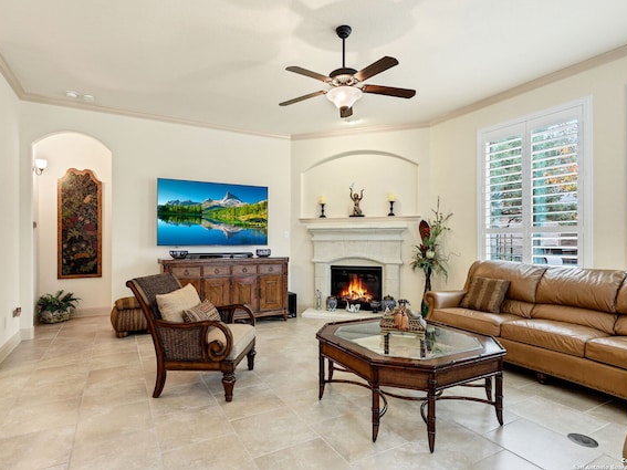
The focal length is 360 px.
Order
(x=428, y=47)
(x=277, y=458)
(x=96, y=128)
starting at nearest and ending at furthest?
(x=277, y=458) < (x=428, y=47) < (x=96, y=128)

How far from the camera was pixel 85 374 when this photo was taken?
3376 mm

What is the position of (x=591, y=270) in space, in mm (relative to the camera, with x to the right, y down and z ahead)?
(2692, 343, 3492)

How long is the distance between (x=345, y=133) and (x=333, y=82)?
3020mm

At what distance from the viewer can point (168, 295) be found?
2.99m

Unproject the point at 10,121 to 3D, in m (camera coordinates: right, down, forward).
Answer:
(-3.48, -1.31, 4.15)

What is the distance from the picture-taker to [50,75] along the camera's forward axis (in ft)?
13.2

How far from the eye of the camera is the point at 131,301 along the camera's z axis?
184 inches

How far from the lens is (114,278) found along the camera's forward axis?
5094 millimetres

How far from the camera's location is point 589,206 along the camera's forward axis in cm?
376

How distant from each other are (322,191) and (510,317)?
3.58m

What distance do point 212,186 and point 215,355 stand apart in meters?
3.37

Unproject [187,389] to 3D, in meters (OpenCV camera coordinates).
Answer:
(-1.06, 1.30, 3.04)

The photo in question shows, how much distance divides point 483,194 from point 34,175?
6.69 metres

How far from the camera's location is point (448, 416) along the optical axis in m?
2.57

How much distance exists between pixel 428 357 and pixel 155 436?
1821 millimetres

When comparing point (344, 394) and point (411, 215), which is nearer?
point (344, 394)

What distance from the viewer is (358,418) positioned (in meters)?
2.53

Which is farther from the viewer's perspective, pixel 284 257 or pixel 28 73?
pixel 284 257

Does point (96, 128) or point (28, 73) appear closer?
point (28, 73)

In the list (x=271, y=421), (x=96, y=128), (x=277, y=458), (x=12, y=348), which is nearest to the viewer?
(x=277, y=458)

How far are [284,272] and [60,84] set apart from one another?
12.3 ft

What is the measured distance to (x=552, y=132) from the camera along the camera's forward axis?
411cm
